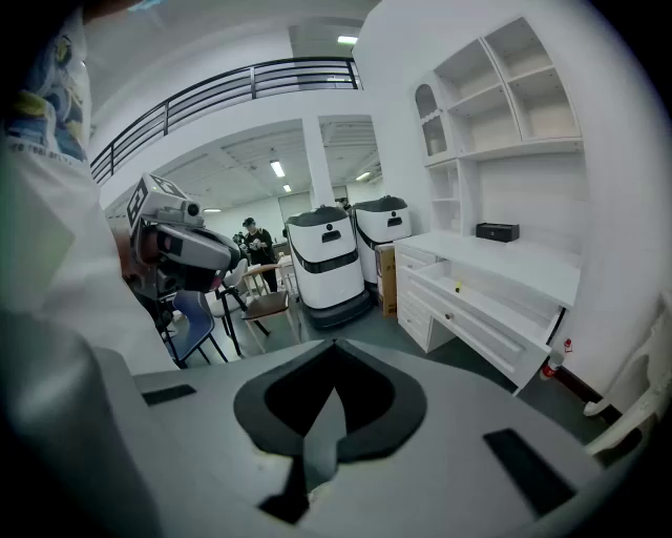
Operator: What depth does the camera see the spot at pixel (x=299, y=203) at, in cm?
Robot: About 401.0 cm.
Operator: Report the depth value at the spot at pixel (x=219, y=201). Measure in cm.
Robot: Roughly 356.6 cm from the viewpoint.
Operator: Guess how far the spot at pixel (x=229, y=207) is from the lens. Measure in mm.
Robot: 3773 mm, roughly.
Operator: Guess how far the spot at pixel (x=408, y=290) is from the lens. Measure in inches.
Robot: The spot at pixel (x=408, y=290) sits about 26.1 in away.
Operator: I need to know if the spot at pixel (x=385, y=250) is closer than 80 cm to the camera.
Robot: No.
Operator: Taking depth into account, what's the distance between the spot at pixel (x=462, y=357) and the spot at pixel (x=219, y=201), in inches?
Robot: Around 214.9 in, point to point.
